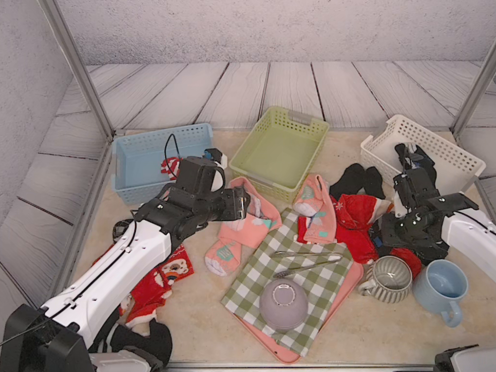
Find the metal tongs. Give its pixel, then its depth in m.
(330, 260), 0.928 m
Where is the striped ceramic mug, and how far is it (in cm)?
(388, 278), 90.0 cm
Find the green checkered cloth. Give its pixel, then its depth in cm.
(322, 269), 91.3 cm
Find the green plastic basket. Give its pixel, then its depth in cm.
(277, 154), 121.6 cm
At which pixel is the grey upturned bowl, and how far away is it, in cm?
(283, 303), 80.0 cm
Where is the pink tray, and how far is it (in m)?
(354, 276), 0.902 m
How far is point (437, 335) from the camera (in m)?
0.824
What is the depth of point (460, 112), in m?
1.212
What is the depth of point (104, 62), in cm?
107.9
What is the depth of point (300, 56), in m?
1.071
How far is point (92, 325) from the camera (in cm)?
43.7
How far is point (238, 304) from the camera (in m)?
0.855
